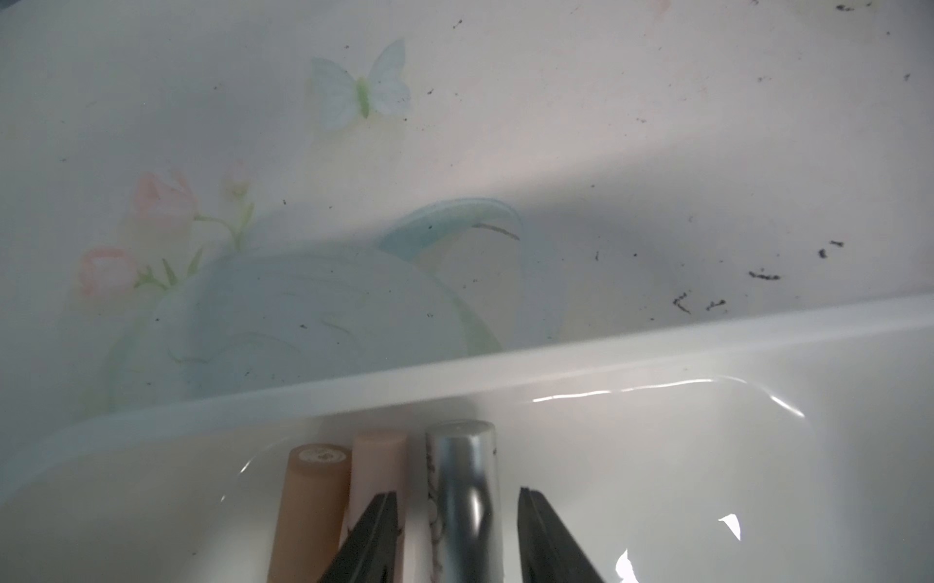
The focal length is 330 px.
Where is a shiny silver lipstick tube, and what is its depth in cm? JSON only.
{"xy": [461, 485], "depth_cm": 9.0}
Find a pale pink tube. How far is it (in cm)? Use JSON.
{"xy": [376, 465], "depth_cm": 10.5}
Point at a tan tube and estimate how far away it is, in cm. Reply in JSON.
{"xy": [307, 505], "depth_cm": 10.4}
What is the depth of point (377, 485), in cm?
10.4
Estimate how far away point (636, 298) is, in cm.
11.9
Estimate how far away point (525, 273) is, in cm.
12.4
